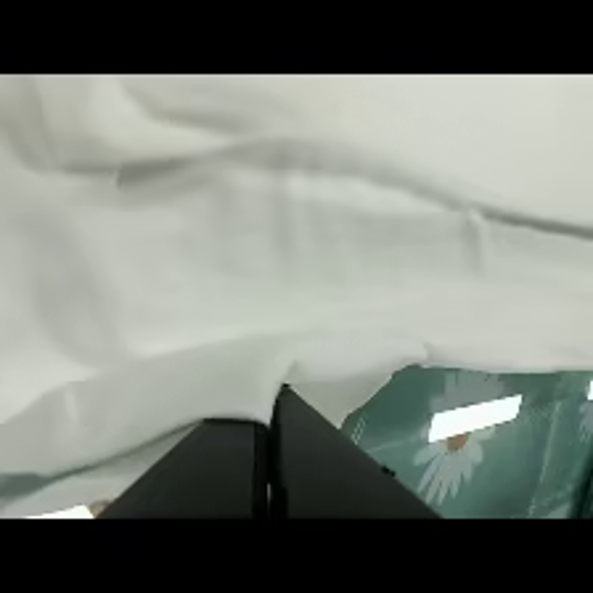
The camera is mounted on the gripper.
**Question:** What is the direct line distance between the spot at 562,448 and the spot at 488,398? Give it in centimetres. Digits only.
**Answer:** 20.8

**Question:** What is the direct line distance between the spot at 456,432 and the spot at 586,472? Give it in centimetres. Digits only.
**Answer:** 34.2

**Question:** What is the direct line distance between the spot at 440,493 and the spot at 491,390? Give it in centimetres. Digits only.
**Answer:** 8.9

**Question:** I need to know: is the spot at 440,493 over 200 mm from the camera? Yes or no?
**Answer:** yes

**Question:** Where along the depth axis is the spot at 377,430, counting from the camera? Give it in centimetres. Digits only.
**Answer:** 39.5

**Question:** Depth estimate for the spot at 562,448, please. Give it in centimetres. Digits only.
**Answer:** 64.5

